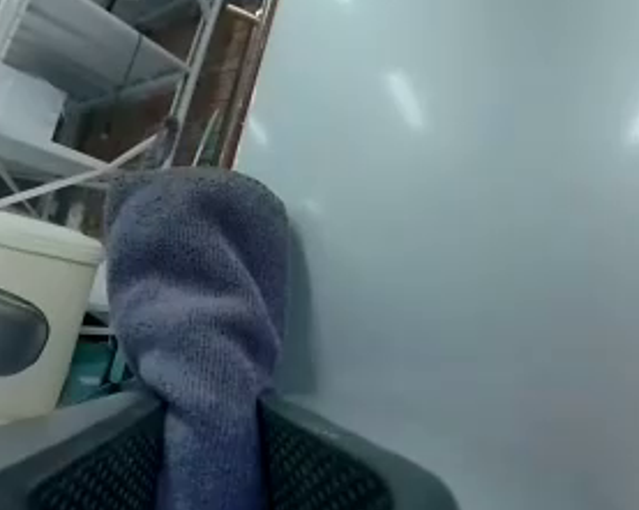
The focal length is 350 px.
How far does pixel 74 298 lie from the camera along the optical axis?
586 mm

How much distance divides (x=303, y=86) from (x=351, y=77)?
23 millimetres

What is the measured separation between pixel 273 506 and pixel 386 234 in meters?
0.097

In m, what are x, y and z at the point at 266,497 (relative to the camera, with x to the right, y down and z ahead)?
(-0.013, 0.079, 0.103)

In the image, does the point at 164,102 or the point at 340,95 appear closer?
the point at 340,95

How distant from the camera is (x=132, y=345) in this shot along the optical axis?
0.094 meters

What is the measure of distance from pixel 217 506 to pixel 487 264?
10.6 cm

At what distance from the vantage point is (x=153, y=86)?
1111 mm

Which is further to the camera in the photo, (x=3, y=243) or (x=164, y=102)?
(x=164, y=102)

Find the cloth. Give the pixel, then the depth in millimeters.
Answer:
[197,315], 98 millimeters

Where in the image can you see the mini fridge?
[591, 132]

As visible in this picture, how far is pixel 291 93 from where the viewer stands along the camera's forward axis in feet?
0.482

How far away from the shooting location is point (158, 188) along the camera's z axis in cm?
10.1

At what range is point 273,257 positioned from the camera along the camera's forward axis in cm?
11.9

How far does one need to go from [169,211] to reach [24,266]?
60.1 cm

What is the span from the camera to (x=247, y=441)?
0.095 m

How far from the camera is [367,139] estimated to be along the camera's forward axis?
129 mm

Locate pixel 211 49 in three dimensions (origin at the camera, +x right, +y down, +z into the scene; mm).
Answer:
(-362, -751, 1100)

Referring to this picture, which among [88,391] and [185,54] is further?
[185,54]
